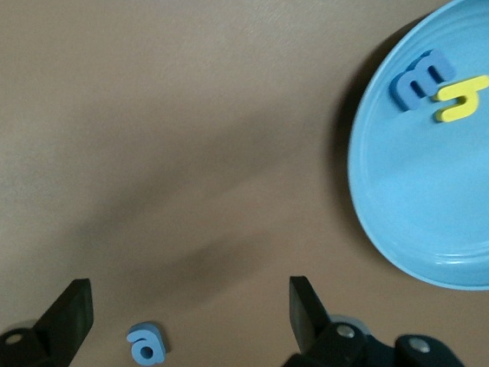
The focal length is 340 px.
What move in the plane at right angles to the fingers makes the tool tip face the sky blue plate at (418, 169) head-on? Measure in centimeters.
Right by 15.4 cm, then up by 4.5 cm
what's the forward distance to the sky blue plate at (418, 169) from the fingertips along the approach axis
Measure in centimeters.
7.2 cm
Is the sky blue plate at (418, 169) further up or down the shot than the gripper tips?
Up
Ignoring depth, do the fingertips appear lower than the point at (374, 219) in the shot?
Yes
